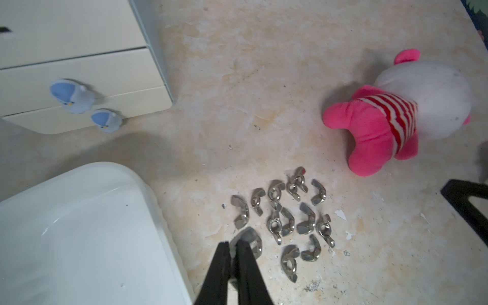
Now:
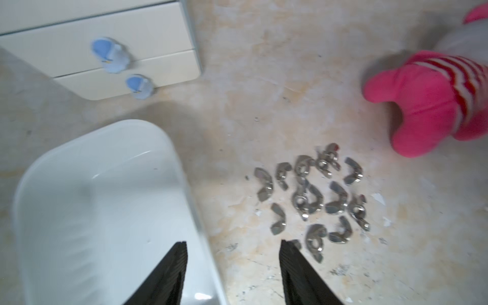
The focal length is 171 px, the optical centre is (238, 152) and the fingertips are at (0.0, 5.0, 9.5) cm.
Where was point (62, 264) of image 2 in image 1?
out of view
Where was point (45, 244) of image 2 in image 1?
out of view
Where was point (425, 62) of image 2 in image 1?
[368, 98]
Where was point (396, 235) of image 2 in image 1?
[357, 246]
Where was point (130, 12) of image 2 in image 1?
[96, 57]
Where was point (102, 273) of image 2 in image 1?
out of view
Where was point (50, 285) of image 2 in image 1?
out of view
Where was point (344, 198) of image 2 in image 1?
[312, 219]
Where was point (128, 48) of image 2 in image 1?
[94, 87]
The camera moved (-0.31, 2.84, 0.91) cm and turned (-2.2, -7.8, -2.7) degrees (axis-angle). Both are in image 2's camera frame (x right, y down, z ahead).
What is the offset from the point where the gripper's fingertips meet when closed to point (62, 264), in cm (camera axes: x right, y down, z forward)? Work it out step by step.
Match in image 1: out of view, so can't triangulate
Depth ≈ 18.5 cm
Right of the camera ≈ -19.1 cm
Down from the camera ≈ 11.4 cm
From the fingertips = (right, down, depth) - fingertips = (-19.1, 11.4, 18.5) - (0.0, 5.0, 9.5) = (-19.1, 6.4, 9.0) cm
Is that point where the fingertips would close? no
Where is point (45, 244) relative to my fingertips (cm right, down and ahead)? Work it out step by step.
Match in image 1: out of view, so can't triangulate
Depth ≈ 17.5 cm
Right of the camera ≈ -19.8 cm
Down from the camera ≈ 8.8 cm
From the fingertips = (right, down, depth) - fingertips = (-19.8, 8.8, 17.5) - (0.0, 5.0, 9.5) = (-19.8, 3.8, 8.0) cm
Is that point where the fingertips would close? no
